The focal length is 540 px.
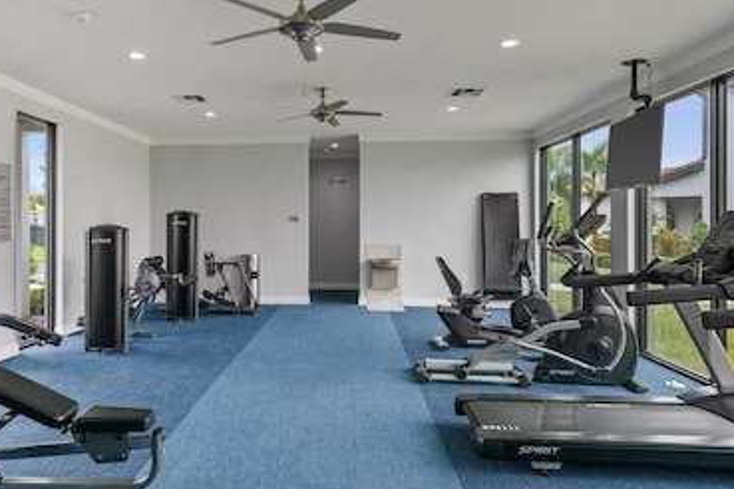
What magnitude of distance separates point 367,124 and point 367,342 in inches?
139

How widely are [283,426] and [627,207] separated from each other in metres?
4.48

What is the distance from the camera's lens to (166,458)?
9.87 feet

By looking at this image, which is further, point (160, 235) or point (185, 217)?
point (160, 235)

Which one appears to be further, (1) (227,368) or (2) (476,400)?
(1) (227,368)

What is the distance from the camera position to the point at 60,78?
514 cm

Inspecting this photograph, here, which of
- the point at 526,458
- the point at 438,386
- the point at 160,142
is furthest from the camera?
the point at 160,142

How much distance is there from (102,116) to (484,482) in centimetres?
660

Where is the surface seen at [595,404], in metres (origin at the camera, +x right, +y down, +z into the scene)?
(1.46, 1.04, 3.82)

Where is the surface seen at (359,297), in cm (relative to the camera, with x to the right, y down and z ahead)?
(-20, 91, 951)

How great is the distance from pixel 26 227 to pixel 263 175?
412cm

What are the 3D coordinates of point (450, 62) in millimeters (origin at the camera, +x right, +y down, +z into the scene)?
(743, -1703, 5203)

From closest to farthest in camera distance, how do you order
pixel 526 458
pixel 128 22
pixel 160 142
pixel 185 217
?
pixel 526 458 → pixel 128 22 → pixel 185 217 → pixel 160 142

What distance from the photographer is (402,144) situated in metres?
9.25

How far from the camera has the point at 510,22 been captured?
166 inches

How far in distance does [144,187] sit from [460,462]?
7.39 m

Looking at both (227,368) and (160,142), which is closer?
(227,368)

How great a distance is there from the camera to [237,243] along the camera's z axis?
9110 mm

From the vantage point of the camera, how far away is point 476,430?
3252 mm

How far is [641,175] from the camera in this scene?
544cm

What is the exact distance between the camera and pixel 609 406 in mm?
3776

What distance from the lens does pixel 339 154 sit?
435 inches

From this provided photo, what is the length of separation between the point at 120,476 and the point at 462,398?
2.23m
